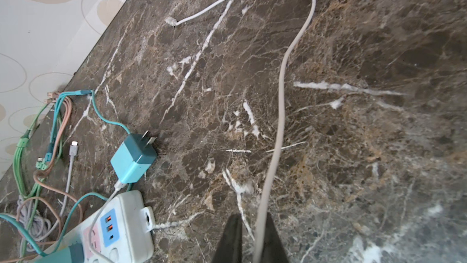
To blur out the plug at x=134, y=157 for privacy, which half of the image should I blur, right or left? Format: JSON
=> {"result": "left"}
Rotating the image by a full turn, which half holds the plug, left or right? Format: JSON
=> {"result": "left"}
